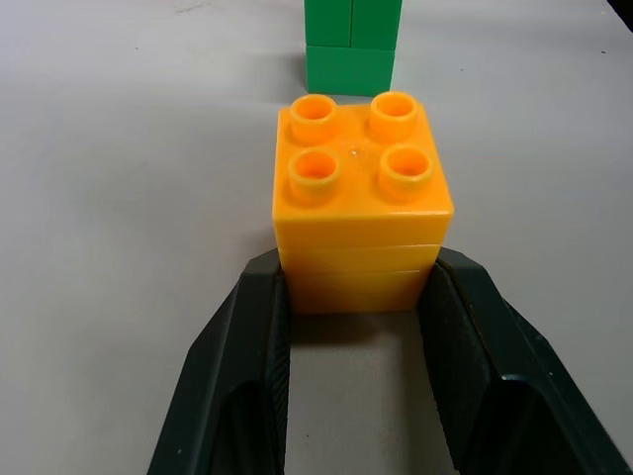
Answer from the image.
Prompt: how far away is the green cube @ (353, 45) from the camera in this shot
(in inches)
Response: Its depth is about 5.5 inches.

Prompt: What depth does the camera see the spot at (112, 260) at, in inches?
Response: The camera is 4.5 inches from the spot at (112, 260).

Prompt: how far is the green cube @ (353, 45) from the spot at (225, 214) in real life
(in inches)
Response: Roughly 3.1 inches in a straight line.

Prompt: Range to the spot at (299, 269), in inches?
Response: 3.3 inches from the camera.

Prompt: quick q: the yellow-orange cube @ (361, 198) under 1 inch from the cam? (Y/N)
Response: N.

